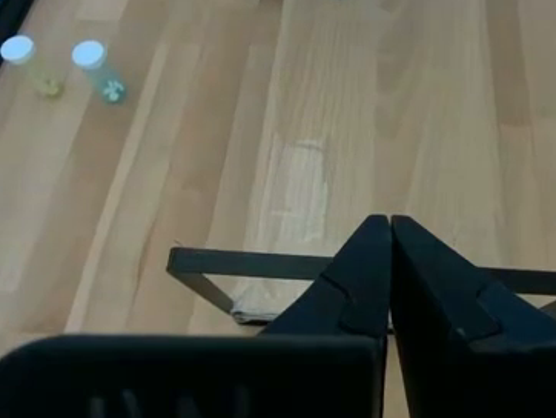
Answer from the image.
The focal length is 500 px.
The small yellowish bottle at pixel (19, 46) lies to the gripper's left.
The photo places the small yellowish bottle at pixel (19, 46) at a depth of 16.5 inches.
